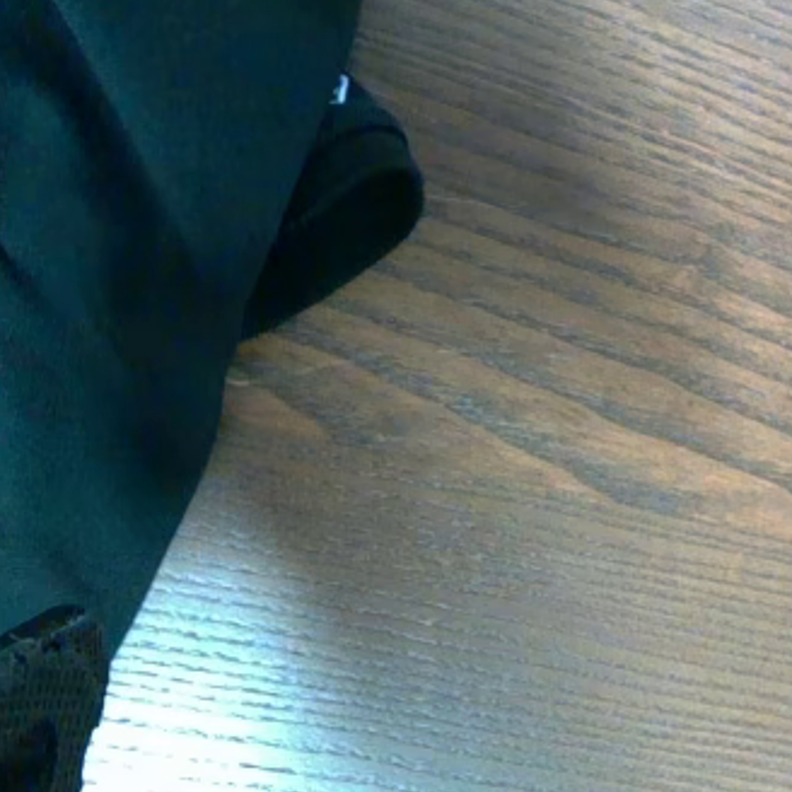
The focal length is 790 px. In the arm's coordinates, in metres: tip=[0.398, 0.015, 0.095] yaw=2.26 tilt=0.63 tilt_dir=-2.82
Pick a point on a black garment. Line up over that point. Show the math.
Black garment: pixel (13, 109)
Where the gripper would land: (364, 553)
Offset right in the image: about -0.078 m
Offset up in the image: about 0.092 m
Image right, in the arm's axes = (cos(yaw), sin(yaw)) = (cos(2.26), sin(2.26)) = (-0.636, 0.772)
Image up, in the arm's axes = (-sin(yaw), cos(yaw)) = (-0.772, -0.636)
Move = offset right * image right + offset up * image up = -0.078 * (-0.636, 0.772) + 0.092 * (-0.772, -0.636) = (-0.021, -0.119) m
Target = tip + move = (0.398, 0.015) + (-0.021, -0.119) = (0.377, -0.104) m
Length of the move = sqrt((-0.021)^2 + (-0.119)^2) = 0.121 m
Lined up before the move (within 0.02 m)? 0.121 >= 0.02, so no
